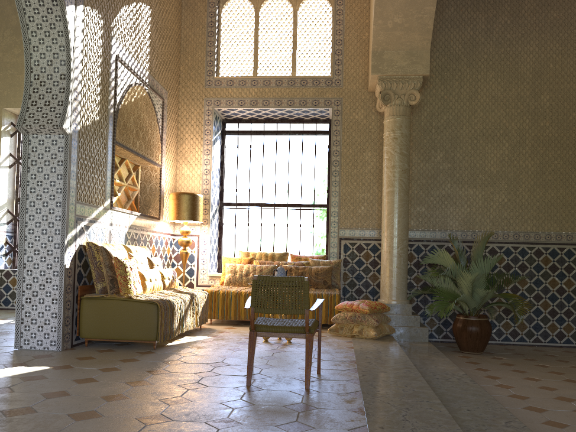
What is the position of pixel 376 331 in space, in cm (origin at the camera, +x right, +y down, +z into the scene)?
(159, 209, 932)

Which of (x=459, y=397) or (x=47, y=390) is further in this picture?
(x=459, y=397)

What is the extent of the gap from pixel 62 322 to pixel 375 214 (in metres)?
7.17

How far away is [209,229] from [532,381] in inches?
297

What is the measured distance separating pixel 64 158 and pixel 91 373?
321 centimetres

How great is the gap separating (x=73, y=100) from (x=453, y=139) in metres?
8.13

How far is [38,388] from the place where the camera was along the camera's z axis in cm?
526

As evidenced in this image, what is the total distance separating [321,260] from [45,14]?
701 cm

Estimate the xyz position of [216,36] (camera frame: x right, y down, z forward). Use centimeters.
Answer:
(-172, -428, 1282)

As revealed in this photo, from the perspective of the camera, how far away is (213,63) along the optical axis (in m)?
12.7

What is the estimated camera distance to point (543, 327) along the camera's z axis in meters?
11.5

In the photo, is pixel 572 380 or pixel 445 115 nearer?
pixel 572 380

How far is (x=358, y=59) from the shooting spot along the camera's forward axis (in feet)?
40.7

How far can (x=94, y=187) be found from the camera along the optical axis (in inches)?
331

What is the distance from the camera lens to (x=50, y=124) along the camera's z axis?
7.48 m

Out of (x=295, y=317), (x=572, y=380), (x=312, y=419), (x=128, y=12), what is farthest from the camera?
(x=295, y=317)

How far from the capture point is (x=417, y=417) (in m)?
4.60

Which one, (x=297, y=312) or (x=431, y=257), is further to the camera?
(x=431, y=257)

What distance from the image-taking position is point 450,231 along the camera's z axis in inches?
466

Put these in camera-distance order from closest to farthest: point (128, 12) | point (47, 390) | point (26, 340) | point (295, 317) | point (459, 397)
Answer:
point (47, 390), point (459, 397), point (26, 340), point (128, 12), point (295, 317)

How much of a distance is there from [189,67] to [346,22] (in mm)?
3865

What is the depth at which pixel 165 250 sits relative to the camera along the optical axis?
11.9 m

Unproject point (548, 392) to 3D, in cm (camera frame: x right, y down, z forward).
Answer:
(366, 248, 721)
